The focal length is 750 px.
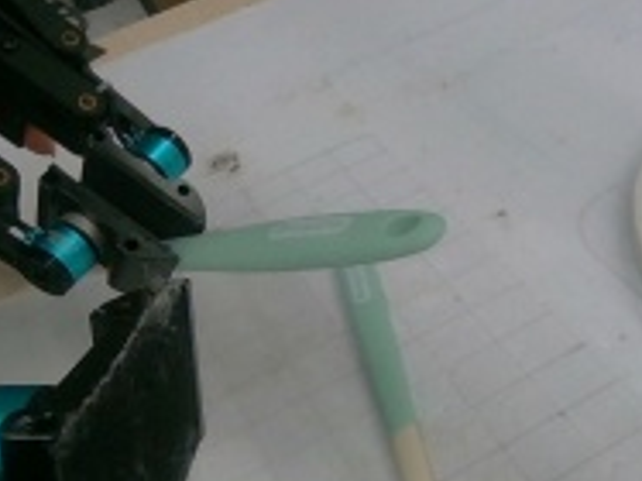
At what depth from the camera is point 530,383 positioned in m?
0.256

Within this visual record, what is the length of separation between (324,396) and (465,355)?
0.054 m

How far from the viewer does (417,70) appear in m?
0.431

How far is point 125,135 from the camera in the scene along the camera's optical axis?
0.224 metres

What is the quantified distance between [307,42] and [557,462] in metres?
0.335

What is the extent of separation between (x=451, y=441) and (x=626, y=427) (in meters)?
0.057

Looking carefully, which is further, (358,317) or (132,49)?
(132,49)

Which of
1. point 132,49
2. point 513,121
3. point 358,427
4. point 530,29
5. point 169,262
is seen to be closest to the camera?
point 169,262

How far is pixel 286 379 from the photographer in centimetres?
28.5

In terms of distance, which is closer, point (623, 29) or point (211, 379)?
point (211, 379)

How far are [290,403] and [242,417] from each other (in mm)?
19

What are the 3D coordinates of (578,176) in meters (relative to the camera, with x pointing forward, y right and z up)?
(0.329, 0.116, 0.028)

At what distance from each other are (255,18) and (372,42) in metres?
0.104

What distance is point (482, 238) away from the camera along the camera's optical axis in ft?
1.037

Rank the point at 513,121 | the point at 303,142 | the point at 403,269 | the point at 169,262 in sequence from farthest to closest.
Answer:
the point at 303,142 → the point at 513,121 → the point at 403,269 → the point at 169,262

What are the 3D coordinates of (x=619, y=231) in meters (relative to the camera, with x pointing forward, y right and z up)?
(0.298, 0.123, 0.003)

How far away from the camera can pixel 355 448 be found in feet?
0.834

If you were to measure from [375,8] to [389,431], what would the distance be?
0.330 meters

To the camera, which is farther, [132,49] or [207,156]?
[132,49]

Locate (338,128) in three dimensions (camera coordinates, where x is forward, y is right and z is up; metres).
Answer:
(0.406, 0.010, 0.059)

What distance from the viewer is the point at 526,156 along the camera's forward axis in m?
0.349

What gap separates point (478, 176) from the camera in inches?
13.63

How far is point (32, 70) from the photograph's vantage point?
0.698ft
